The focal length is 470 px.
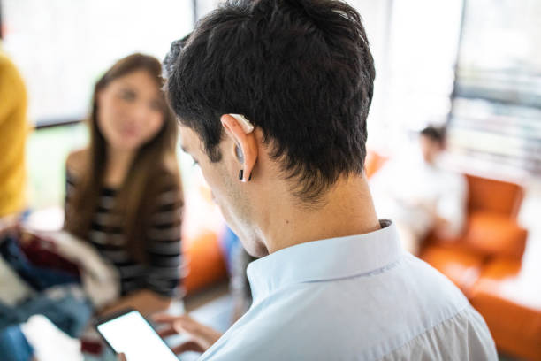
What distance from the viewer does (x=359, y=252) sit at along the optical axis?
0.67 metres

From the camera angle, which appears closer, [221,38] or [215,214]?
[221,38]

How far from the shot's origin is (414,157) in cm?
348

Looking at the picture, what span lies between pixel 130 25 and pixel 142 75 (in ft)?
8.73

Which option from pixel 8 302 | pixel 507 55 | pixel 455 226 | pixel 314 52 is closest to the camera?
pixel 314 52

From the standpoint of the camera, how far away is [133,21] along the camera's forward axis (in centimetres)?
396

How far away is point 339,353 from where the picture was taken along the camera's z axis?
59cm

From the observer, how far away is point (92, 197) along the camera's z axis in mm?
1641

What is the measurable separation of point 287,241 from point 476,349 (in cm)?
34

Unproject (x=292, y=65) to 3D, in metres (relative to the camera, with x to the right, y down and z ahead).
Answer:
(0.03, -0.16, 0.66)

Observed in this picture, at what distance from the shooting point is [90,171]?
1.67m

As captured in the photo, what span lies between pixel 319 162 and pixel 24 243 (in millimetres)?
1175

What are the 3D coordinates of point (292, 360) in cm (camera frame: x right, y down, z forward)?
(3, 22, 59)

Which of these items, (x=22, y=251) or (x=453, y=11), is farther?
(x=453, y=11)

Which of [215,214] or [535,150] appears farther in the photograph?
[535,150]

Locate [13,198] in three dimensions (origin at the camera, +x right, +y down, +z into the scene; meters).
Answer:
(-0.94, 0.07, 1.74)

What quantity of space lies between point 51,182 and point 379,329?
371 centimetres

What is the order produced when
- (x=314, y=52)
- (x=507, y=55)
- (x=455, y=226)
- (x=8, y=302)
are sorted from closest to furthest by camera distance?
(x=314, y=52)
(x=8, y=302)
(x=455, y=226)
(x=507, y=55)

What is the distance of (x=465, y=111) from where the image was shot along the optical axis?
4.86m

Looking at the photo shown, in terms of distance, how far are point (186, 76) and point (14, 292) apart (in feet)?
3.32

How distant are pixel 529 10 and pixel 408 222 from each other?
8.73 ft

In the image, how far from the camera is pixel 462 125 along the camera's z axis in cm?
492

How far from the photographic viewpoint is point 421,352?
2.13 ft
